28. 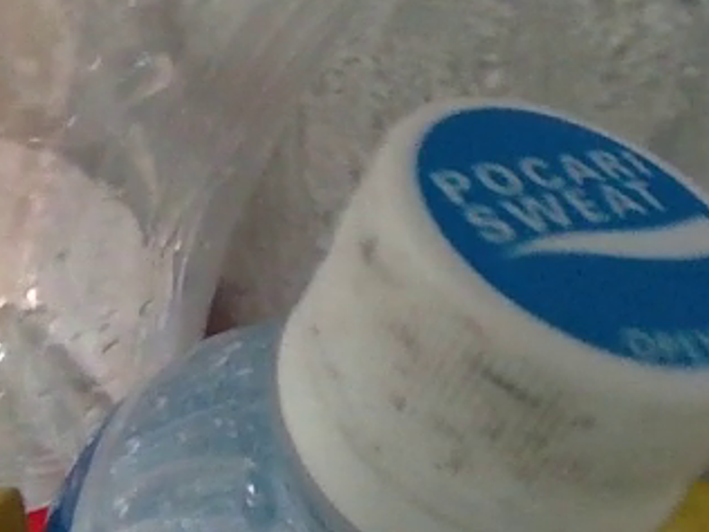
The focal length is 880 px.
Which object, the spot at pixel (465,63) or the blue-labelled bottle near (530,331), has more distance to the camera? the spot at pixel (465,63)
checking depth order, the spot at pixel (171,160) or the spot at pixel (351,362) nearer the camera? the spot at pixel (351,362)
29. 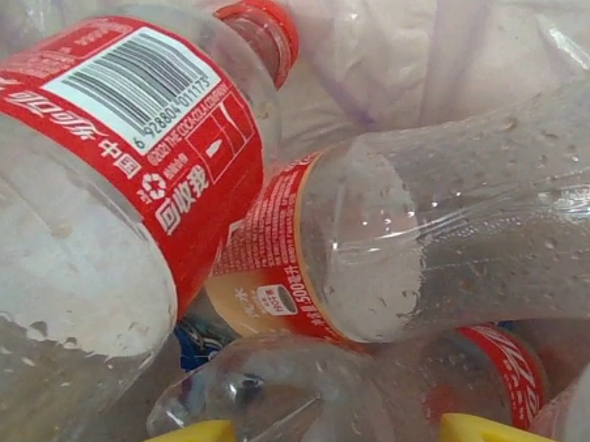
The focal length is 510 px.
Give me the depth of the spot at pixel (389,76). 7.9 inches
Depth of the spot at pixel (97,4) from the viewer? 6.7 inches
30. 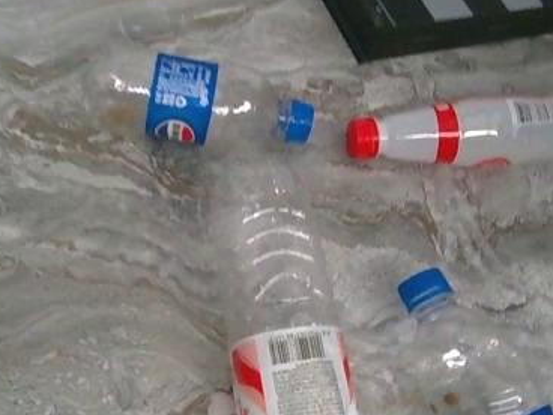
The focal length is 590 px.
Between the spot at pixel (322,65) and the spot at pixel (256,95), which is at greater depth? the spot at pixel (322,65)
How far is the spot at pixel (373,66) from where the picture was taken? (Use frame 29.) 7.8 inches
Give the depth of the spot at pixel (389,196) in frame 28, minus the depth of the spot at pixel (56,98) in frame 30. -14.3 inches
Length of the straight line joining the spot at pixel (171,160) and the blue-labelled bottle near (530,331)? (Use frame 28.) 3.5 inches
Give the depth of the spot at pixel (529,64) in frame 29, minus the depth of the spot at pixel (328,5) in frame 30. -14.0 inches
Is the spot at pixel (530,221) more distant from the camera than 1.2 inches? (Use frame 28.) yes
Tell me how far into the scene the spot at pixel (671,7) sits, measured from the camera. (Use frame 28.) 3.1 inches
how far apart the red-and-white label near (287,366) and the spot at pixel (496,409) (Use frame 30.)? 4.7 inches
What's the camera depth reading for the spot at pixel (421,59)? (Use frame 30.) 20.7 inches
